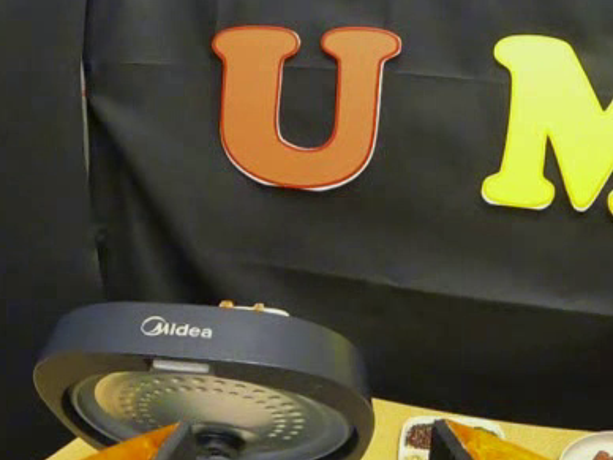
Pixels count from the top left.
how far away is pixel [324, 372] from the camera in this shot
Use metres.
0.258 meters
For pixel [46, 433] and pixel [43, 51], which is farther from the camera?
Pixel [46, 433]
How far is pixel [274, 354] from me, looking through this camera in metres?
0.253 meters
how far away is pixel [466, 252] from the camera in this shot
Use metres.
0.764 meters
What distance separates pixel [177, 59] from the camera in metres?
0.839 meters
What's the depth to pixel [351, 309] in metres?
0.838 meters
Pixel [324, 372] and pixel [351, 309]: distance in metres?
0.587 meters
